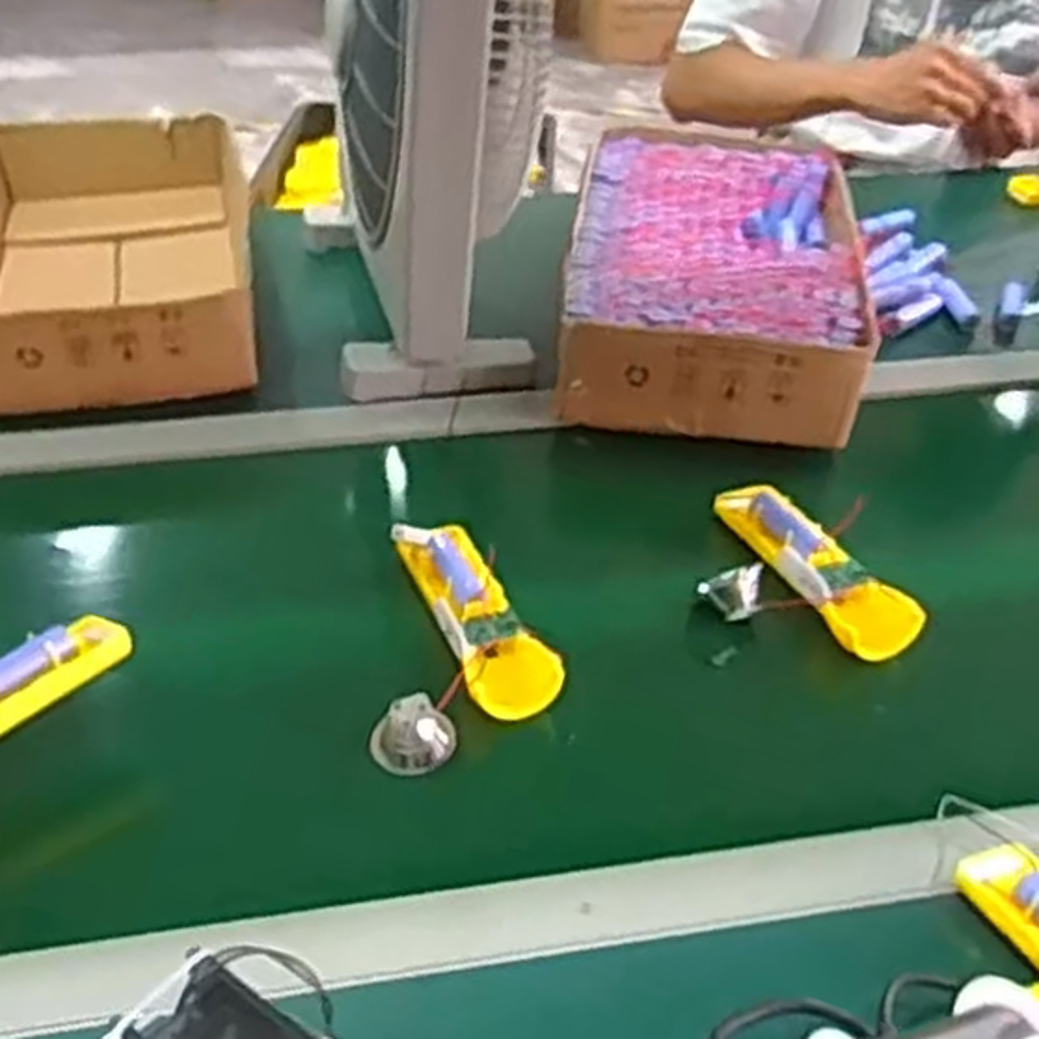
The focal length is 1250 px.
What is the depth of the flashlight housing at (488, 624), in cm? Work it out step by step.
Edge pixels: (398, 525), (541, 715)
Actual size ≈ 14.3 cm
Size in pixels = sqrt((541 - 398)^2 + (715 - 525)^2) = 238 px
Distance from the camera = focal length * actual size / size in pixels = 1250 * 14.3 / 238 = 75.1 cm
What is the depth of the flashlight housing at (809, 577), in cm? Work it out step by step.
Edge pixels: (716, 496), (909, 650)
Actual size ≈ 15.6 cm
Size in pixels = sqrt((909 - 716)^2 + (650 - 496)^2) = 247 px
Distance from the camera = focal length * actual size / size in pixels = 1250 * 15.6 / 247 = 78.9 cm
